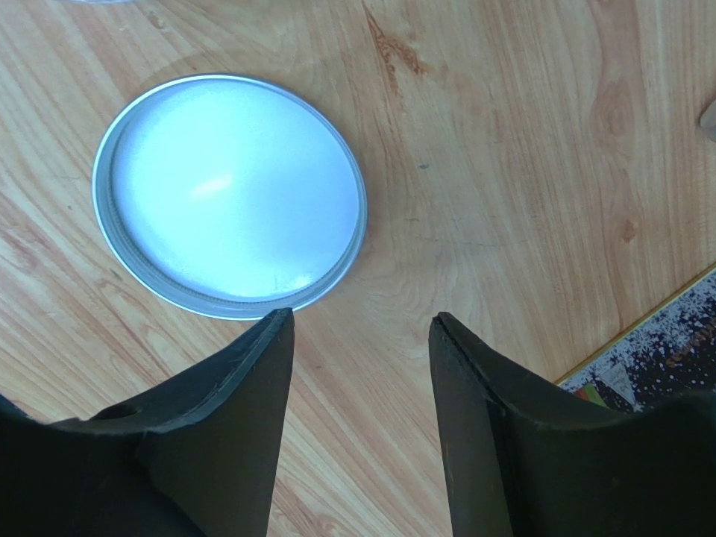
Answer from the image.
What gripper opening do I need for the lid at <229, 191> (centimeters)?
That'd be about 8.7 cm.

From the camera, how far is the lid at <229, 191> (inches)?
Depth: 6.3 in.

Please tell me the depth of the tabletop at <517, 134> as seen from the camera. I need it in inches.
Roughly 6.3 in from the viewpoint.

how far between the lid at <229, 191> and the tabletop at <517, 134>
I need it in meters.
Straight line: 0.097 m.

